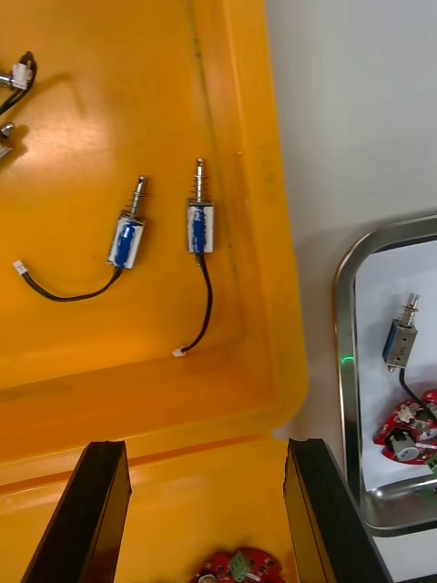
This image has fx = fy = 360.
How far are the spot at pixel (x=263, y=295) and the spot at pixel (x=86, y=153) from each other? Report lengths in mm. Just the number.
128
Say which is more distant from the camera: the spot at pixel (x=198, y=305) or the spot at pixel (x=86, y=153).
spot at pixel (x=198, y=305)
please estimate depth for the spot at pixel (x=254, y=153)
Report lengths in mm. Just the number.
145
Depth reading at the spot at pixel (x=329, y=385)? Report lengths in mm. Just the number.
268
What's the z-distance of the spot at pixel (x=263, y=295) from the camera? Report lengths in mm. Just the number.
166
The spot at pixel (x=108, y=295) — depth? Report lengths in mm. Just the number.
228
